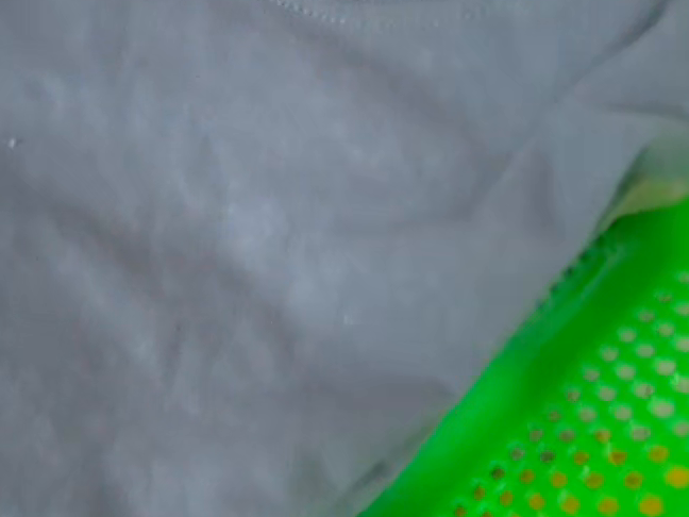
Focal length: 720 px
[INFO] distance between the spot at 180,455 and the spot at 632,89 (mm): 112
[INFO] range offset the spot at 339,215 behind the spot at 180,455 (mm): 21
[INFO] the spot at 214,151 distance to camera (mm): 159
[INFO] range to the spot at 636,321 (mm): 202
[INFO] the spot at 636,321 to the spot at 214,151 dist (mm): 123
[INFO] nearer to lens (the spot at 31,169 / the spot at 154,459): spot at 154,459
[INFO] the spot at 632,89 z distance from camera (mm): 152
